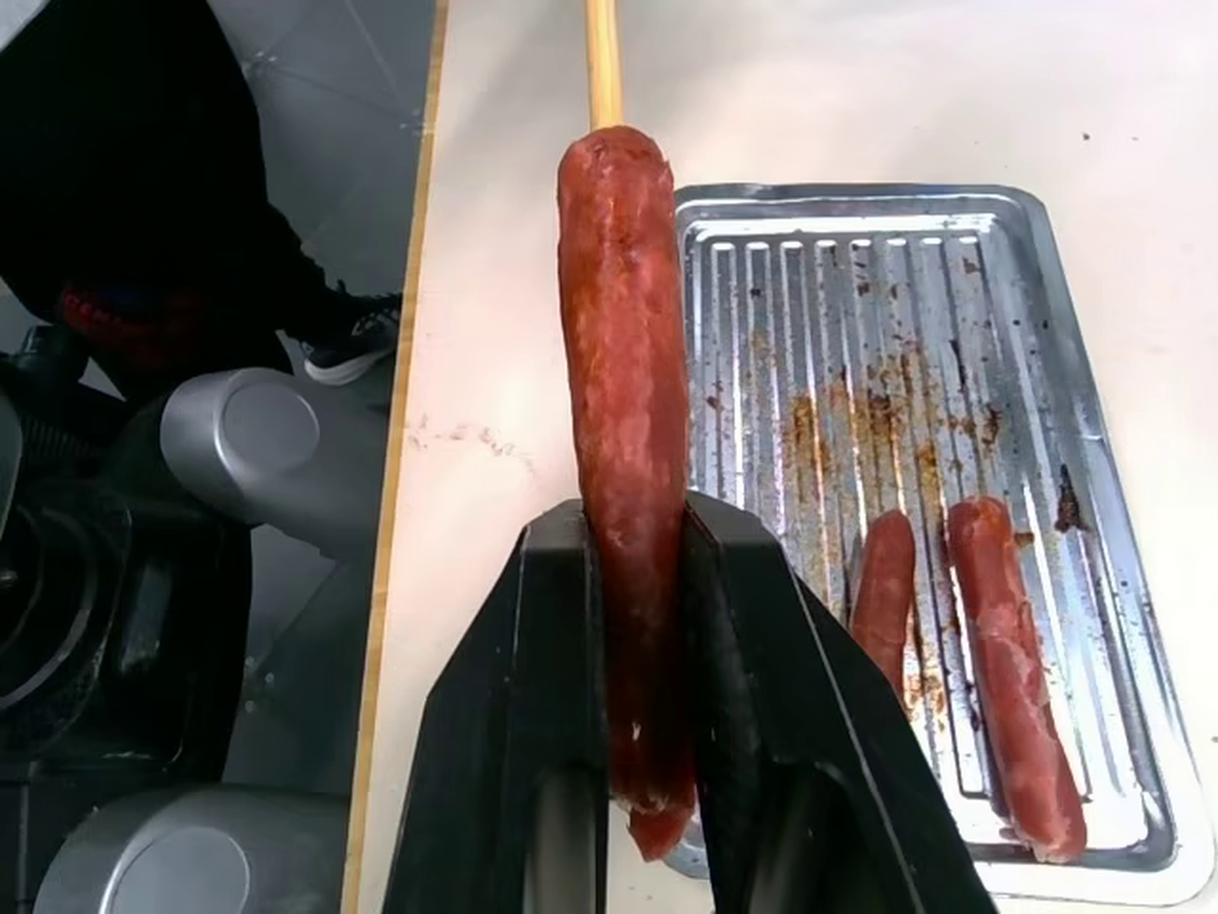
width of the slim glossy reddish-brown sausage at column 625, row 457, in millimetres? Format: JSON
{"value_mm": 12}
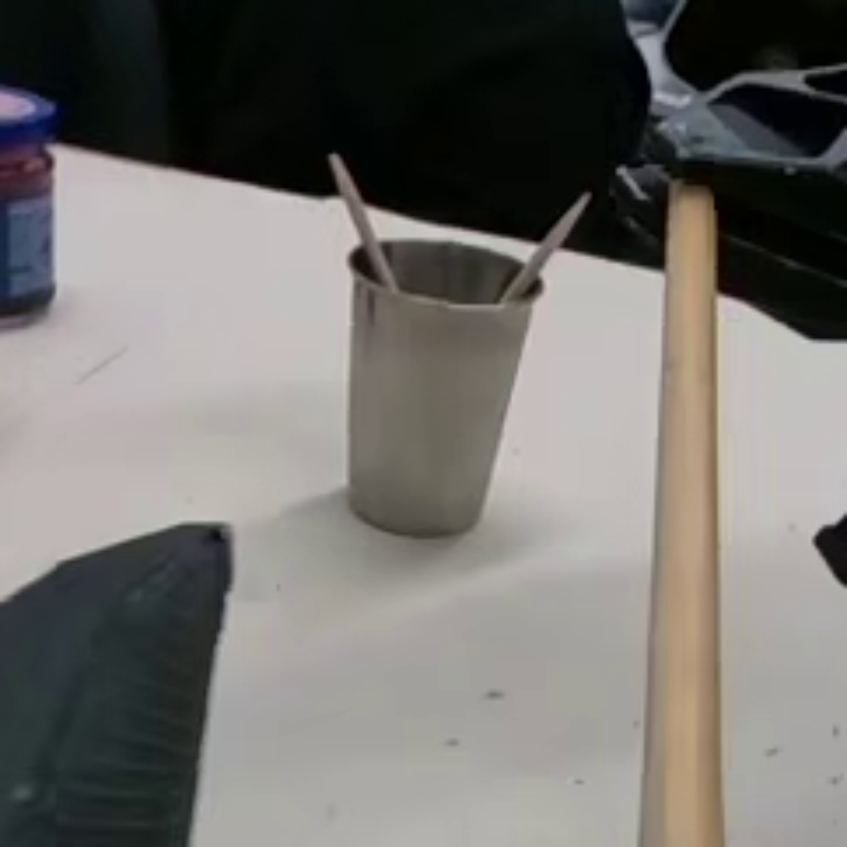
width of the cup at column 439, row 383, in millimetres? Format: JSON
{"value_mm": 51}
